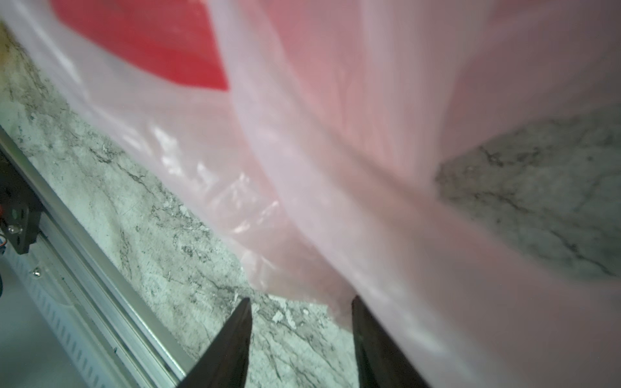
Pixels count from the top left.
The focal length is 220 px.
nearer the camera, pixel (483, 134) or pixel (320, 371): Pixel (483, 134)
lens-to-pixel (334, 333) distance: 12 centimeters
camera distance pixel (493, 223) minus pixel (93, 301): -12 centimeters
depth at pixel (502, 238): 9 centimeters
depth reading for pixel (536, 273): 9 centimeters
